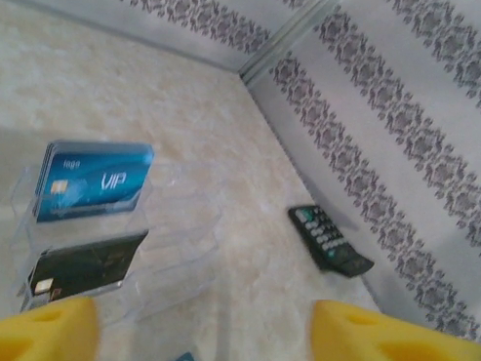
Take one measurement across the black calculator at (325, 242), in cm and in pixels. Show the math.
Actual size ≈ 14.3 cm
Edge pixels: (293, 208), (356, 275)
Apparent size = √((356 - 293)² + (275 - 208)²) = 92 px
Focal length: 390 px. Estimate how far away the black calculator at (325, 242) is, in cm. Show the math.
Distance from the camera = focal length · actual size / apparent size = 390 · 14.3 / 92 = 60.6 cm
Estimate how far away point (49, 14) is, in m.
0.54
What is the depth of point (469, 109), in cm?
64.4
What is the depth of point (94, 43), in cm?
54.8
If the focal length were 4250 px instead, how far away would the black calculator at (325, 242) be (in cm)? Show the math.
Distance from the camera = focal length · actual size / apparent size = 4250 · 14.3 / 92 = 660.6 cm
